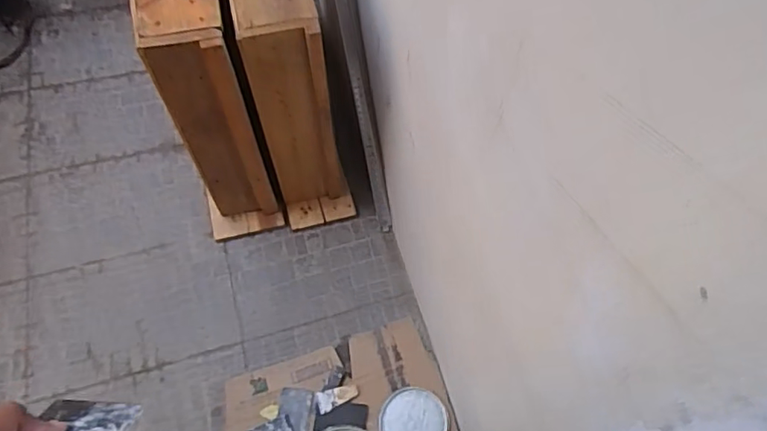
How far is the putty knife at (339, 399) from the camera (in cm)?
131.7
